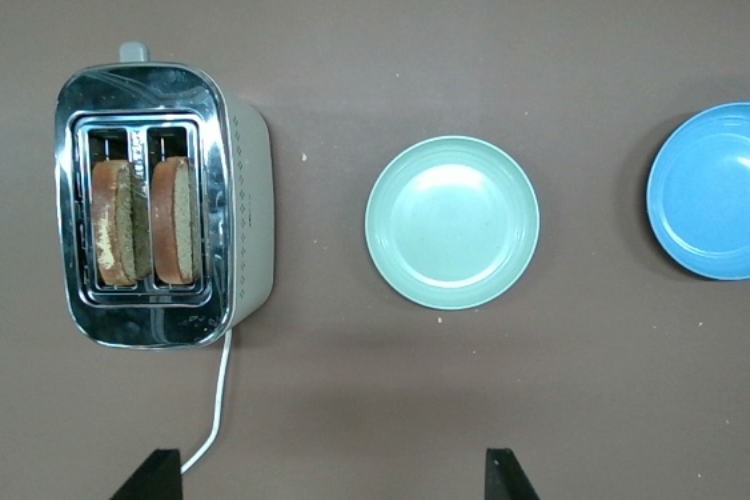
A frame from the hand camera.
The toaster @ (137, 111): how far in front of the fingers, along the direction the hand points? 28.1 cm
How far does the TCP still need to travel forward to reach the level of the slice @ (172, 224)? 24.4 cm
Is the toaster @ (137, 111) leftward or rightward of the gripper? Left
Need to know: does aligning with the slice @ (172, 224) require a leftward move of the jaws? Yes
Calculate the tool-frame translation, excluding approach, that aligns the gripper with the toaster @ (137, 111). 18.4 cm to the left and 16.7 cm up
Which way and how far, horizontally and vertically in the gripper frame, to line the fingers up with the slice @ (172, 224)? 14.3 cm to the left and 7.2 cm up
